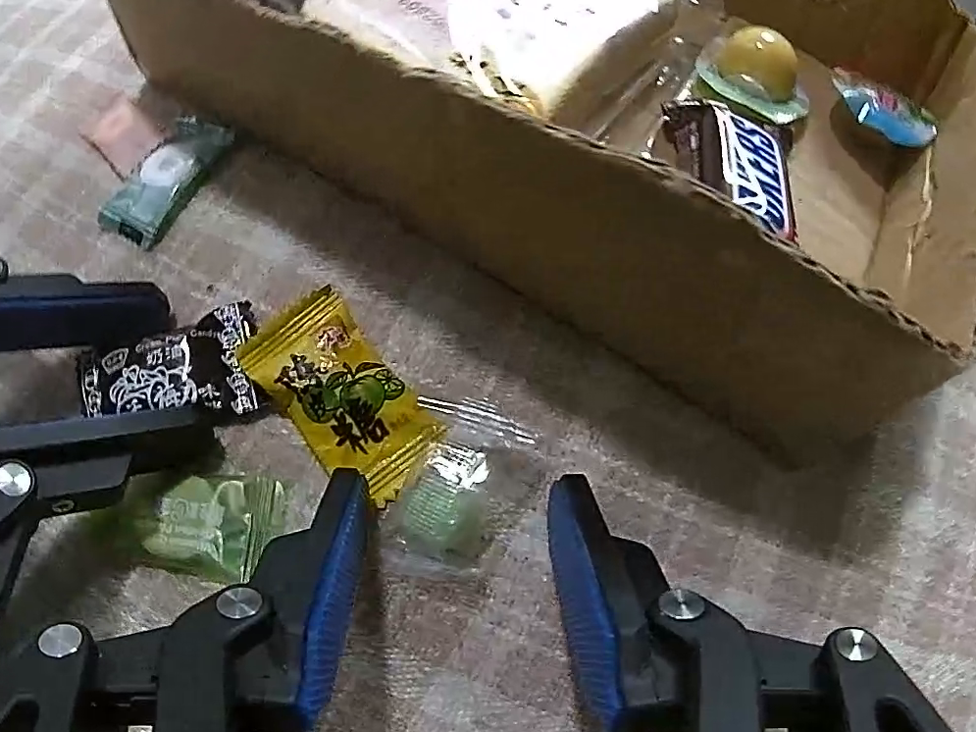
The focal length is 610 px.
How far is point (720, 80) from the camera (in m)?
0.162
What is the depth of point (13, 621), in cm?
10.8
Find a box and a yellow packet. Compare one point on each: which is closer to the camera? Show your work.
Box: at (810, 341), depth ≈ 8.9 cm
Yellow packet: at (358, 417), depth ≈ 12.9 cm
Comparison: 8.9 < 12.9
Closer to the camera: box
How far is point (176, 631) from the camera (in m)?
0.067
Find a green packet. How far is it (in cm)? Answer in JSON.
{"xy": [211, 528], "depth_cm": 12.0}
